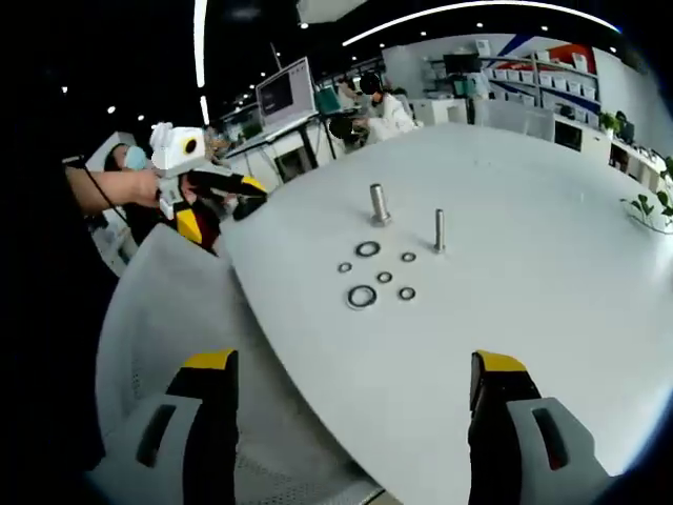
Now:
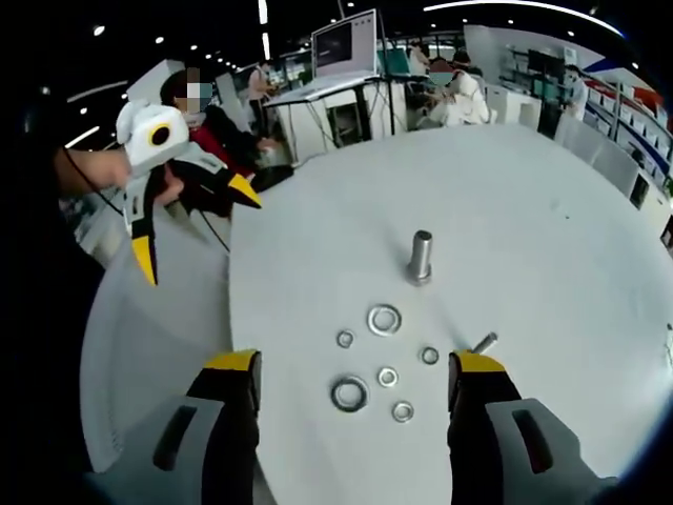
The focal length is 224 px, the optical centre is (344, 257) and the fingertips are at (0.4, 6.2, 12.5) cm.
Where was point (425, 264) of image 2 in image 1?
[384, 210]
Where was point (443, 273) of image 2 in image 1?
[400, 215]
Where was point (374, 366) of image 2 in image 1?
[373, 275]
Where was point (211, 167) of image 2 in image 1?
[225, 173]
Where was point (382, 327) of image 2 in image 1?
[368, 253]
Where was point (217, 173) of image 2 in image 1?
[230, 176]
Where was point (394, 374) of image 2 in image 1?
[390, 275]
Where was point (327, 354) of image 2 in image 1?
[334, 279]
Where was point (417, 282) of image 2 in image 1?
[383, 223]
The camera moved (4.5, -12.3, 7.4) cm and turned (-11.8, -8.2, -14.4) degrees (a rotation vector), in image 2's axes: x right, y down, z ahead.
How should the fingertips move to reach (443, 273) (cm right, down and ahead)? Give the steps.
Match in image 1: (400, 215)
Lens distortion: small
Corrected for the turn = (400, 215) rotated by (11.8, 8.2, 14.4) degrees = (456, 183)
Shift in y = 183 - 273 = -90 px
Pixels from centre = 183 - 257 = -74 px
Depth = (focal length * move down - pixels from centre * move ahead) / shift = (224 * (-12.3) - (-74) * 7.4) / (-90) = (-2755.2 - (-547.6)) / (-90) = -2207.6 / (-90) = 24.5 cm
Right of the camera: about 11.7 cm
Down from the camera: about 1.8 cm
From the fingertips = (right, down, depth) - fingertips = (11.7, 1.8, 24.5) - (0.4, 6.2, 12.5) = (11.3, -4.4, 12.0) cm
Would the fingertips close on that exact spot? no
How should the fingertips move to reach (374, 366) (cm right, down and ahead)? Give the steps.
Match in image 1: (373, 275)
Lens distortion: too large to triangulate
Depth by eye: about 19.0 cm
Right of the camera: about 2.9 cm
Down from the camera: about 10.1 cm
From the fingertips = (right, down, depth) - fingertips = (2.9, 10.1, 19.0) - (0.4, 6.2, 12.5) = (2.5, 3.9, 6.5) cm
Would the fingertips close on that exact spot? no
